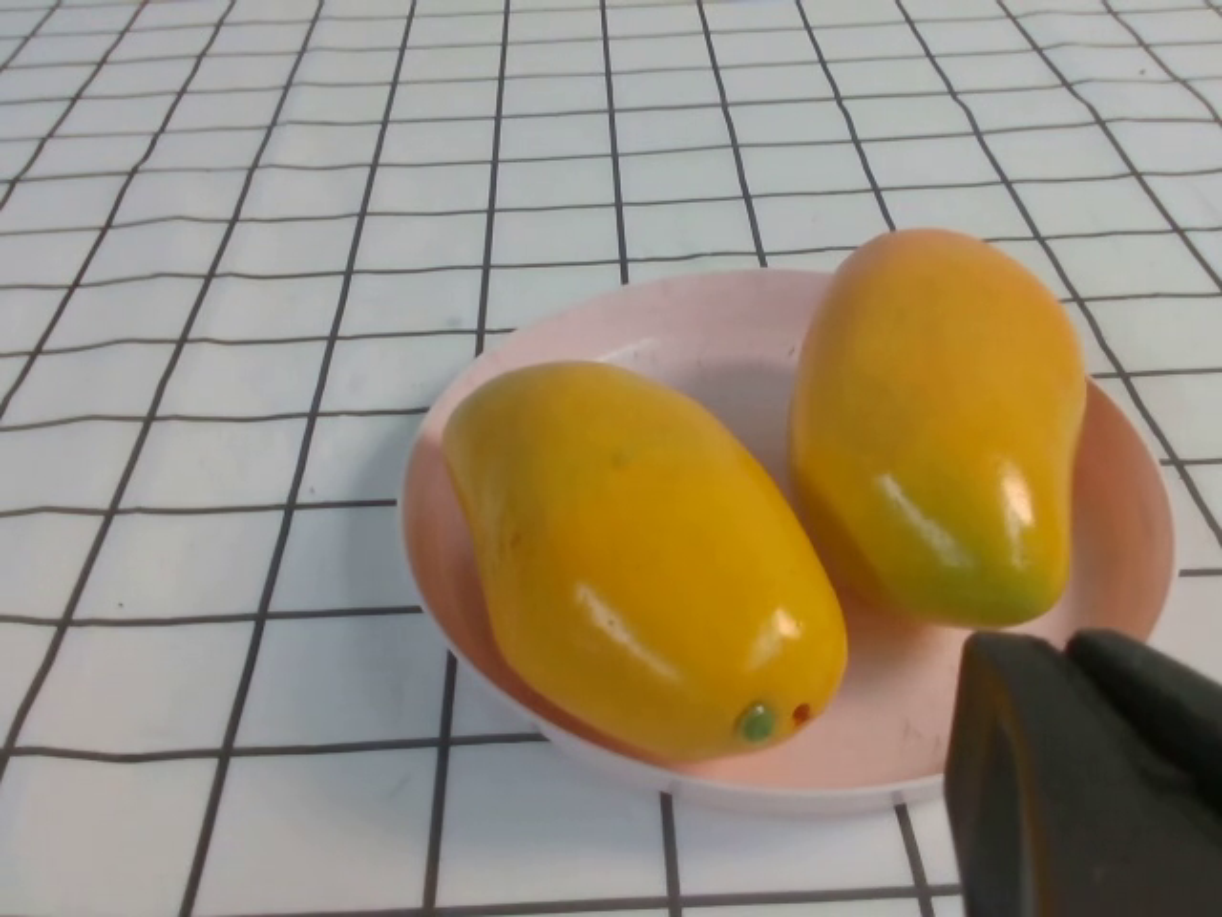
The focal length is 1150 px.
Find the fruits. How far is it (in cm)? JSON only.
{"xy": [640, 554], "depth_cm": 21.5}
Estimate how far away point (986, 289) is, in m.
0.262
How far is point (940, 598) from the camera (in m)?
0.232
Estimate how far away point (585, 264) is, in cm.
40.1
